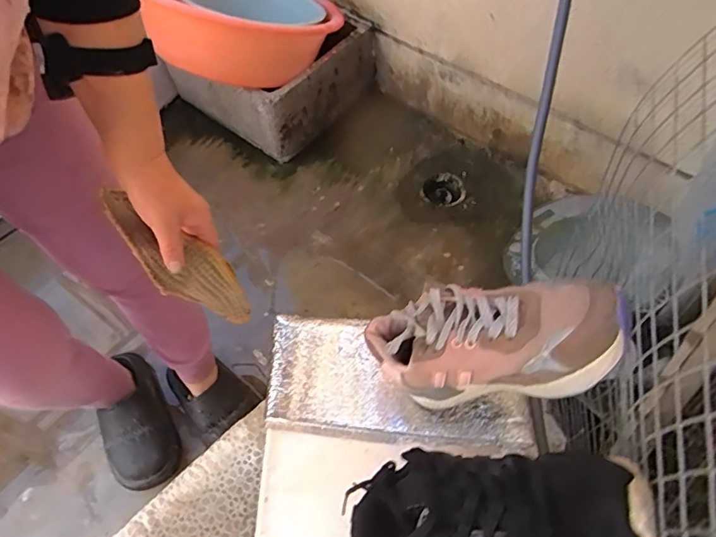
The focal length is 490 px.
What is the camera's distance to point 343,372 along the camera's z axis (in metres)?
0.547

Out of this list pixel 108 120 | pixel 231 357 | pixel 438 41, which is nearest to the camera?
pixel 108 120

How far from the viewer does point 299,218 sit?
3.886 ft

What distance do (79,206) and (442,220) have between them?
801mm

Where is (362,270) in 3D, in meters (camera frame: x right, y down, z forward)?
(0.011, 0.004, 1.096)

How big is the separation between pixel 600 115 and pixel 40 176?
0.939 m

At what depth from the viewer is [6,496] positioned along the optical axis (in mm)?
888

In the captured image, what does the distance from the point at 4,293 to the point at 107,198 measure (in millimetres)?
144

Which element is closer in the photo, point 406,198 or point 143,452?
point 143,452

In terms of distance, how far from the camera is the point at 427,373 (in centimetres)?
41.7

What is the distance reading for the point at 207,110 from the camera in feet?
4.344

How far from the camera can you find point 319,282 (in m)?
1.083

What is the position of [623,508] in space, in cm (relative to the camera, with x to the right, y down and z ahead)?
(14.4, 13.0, 26.6)

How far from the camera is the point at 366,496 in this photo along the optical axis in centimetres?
41.4

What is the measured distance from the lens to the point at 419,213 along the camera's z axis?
119.3 cm

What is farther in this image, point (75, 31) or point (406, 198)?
point (406, 198)

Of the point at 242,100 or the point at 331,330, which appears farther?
the point at 242,100

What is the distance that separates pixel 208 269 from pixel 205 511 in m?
0.374

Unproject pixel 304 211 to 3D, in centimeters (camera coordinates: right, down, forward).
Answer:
(-13.1, -13.7, 119.2)

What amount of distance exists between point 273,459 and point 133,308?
0.357 meters

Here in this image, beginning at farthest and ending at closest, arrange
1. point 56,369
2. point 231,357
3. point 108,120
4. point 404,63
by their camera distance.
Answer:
1. point 404,63
2. point 231,357
3. point 56,369
4. point 108,120

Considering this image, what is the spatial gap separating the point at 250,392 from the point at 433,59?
862 millimetres

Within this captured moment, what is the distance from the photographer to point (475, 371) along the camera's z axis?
1.298 feet
